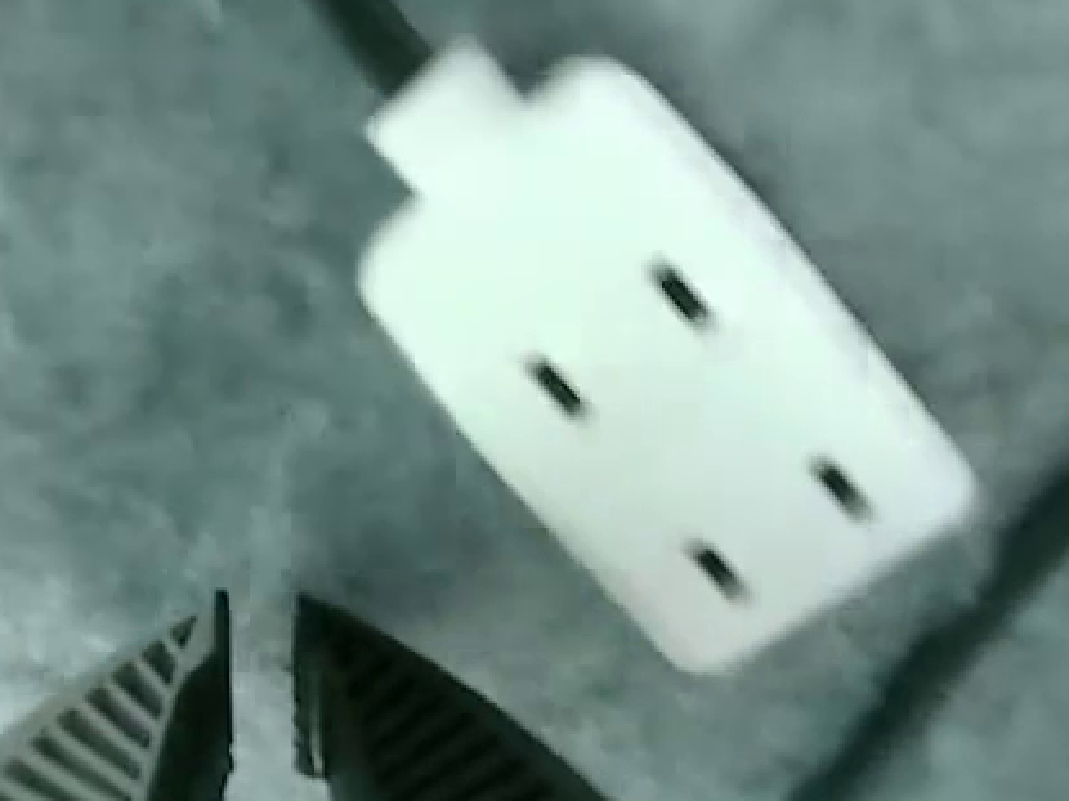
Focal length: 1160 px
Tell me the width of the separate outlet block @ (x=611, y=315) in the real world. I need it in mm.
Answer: 30
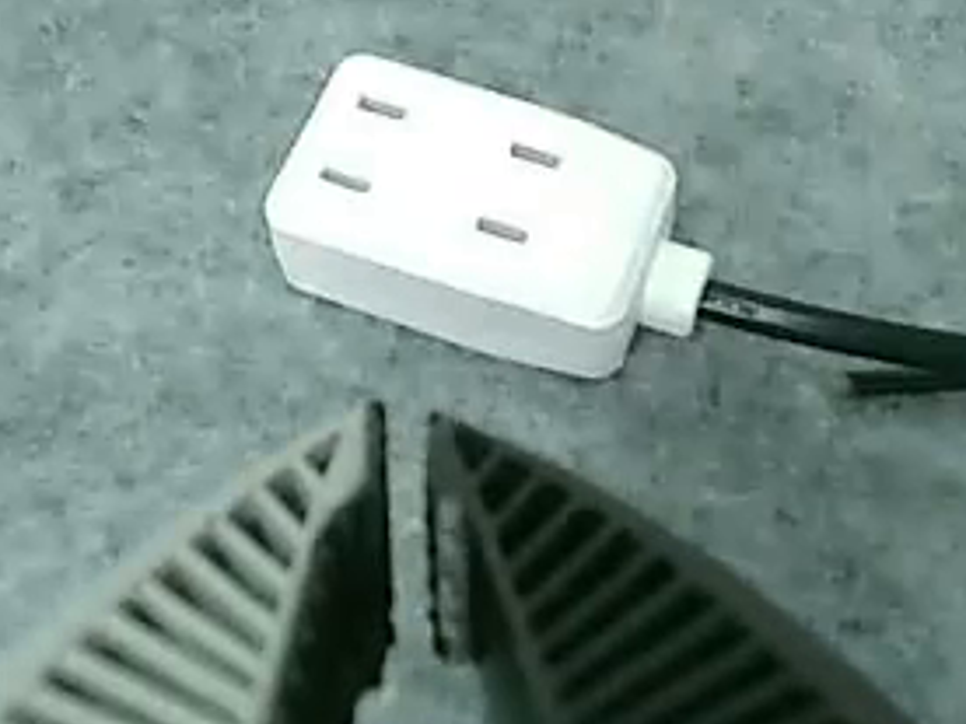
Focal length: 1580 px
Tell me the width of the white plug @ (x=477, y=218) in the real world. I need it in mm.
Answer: 33
